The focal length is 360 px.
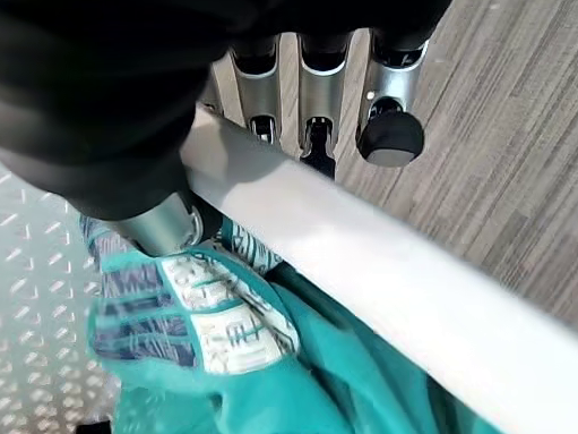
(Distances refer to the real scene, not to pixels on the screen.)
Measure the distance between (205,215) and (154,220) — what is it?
0.058ft

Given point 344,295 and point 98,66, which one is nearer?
point 98,66

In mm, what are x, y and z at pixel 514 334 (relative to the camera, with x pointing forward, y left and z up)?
(70, -44, -23)

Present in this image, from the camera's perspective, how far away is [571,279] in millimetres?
655

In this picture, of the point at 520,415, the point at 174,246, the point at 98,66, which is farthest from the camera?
the point at 174,246

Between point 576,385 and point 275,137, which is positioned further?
point 275,137

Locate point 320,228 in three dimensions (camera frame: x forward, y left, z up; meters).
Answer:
(0.087, -0.008, -0.003)

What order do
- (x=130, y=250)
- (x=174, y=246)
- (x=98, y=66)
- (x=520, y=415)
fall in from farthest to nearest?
(x=130, y=250), (x=174, y=246), (x=520, y=415), (x=98, y=66)

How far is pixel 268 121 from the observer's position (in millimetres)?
153

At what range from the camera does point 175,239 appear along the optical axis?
92 mm

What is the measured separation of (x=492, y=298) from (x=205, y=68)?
0.07 meters

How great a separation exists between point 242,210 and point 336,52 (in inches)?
2.63

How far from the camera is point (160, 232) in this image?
0.09 meters

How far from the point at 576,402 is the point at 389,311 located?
0.04 meters

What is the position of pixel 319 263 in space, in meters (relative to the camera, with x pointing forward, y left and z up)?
(0.086, -0.007, -0.011)

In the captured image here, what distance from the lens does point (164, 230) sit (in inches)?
3.46

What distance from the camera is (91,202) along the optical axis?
0.07m

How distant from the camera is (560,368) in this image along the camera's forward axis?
6.8 cm

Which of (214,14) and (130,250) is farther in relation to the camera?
(130,250)

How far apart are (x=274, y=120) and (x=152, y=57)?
0.350 feet

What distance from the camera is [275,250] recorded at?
9.3cm

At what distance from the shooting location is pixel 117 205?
0.240 ft
